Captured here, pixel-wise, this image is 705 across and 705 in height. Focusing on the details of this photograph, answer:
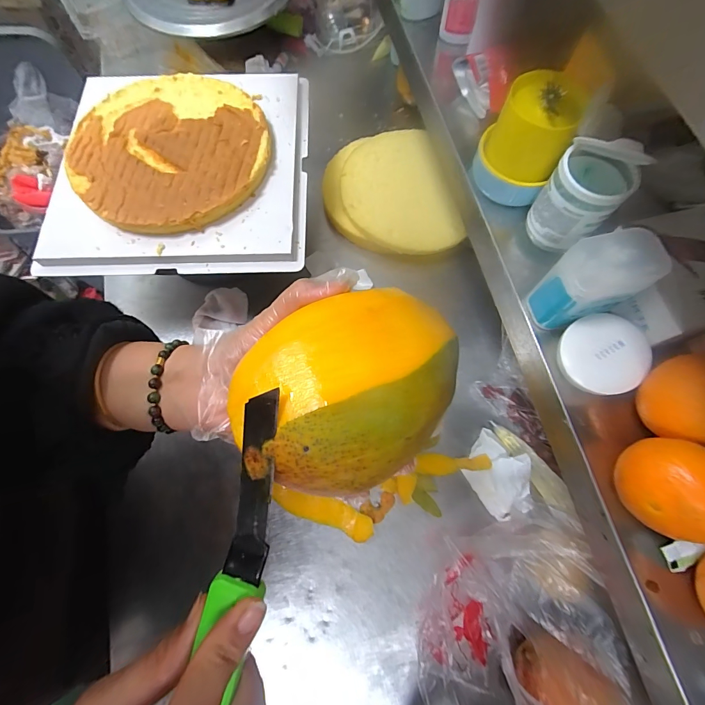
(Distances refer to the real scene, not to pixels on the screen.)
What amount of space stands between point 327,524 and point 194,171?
46.6 cm

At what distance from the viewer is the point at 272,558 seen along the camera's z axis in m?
0.46

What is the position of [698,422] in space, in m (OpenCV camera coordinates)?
(0.239, 0.048, 0.249)

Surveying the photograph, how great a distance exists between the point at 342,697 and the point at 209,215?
0.57m

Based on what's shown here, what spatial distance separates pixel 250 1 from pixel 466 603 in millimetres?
924

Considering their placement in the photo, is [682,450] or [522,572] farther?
[522,572]

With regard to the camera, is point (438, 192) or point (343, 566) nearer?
point (343, 566)

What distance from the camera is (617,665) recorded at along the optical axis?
0.28 metres

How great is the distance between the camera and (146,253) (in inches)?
16.49

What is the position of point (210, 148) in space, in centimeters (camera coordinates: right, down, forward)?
(-17.3, -24.9, 44.1)

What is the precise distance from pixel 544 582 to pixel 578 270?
26.7 cm

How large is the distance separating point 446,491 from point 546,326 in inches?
12.73

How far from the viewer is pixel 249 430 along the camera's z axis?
0.583 ft

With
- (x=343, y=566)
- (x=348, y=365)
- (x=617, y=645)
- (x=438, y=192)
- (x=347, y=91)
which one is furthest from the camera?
(x=347, y=91)

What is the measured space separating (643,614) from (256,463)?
0.998ft

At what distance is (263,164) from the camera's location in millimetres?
443

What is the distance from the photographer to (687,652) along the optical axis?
0.813 ft

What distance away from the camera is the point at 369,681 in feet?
1.36

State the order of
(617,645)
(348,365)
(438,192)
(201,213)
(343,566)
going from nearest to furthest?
(348,365)
(617,645)
(201,213)
(343,566)
(438,192)

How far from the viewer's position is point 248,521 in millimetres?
186

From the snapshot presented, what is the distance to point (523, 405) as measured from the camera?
0.49 meters

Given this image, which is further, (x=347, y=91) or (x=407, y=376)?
(x=347, y=91)

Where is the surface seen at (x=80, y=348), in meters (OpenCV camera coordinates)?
(-0.190, -0.002, 0.251)
